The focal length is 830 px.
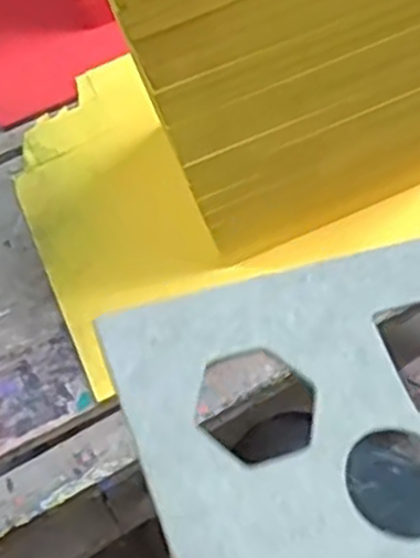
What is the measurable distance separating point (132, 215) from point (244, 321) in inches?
11.86

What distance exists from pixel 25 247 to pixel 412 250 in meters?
0.314

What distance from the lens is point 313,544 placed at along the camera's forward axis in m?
0.203

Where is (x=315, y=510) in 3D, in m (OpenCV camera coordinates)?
(0.026, 0.057, 0.207)

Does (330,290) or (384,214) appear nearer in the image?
(330,290)

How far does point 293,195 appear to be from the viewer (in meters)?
0.431

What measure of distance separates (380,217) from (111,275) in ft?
0.543

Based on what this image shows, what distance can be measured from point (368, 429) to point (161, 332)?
6.1 cm

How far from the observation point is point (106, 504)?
29.89 inches

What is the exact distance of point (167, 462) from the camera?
20.5 centimetres

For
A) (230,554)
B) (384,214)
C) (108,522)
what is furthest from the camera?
(108,522)

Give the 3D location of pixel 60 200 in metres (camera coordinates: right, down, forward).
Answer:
(-0.091, -0.049, 0.524)

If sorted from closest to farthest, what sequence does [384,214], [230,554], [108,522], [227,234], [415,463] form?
[230,554], [415,463], [227,234], [384,214], [108,522]

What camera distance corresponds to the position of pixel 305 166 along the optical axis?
40.8 cm

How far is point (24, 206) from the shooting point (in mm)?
525

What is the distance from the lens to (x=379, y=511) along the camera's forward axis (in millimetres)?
210

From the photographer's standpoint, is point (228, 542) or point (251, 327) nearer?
point (228, 542)

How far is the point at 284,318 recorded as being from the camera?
0.763 feet

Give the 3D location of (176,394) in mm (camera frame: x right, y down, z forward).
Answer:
(-8, 29, 214)

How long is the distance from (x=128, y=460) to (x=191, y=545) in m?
0.294

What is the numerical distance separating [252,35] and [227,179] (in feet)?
0.316

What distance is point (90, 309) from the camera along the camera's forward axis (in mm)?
497

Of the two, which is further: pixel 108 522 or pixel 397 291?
pixel 108 522
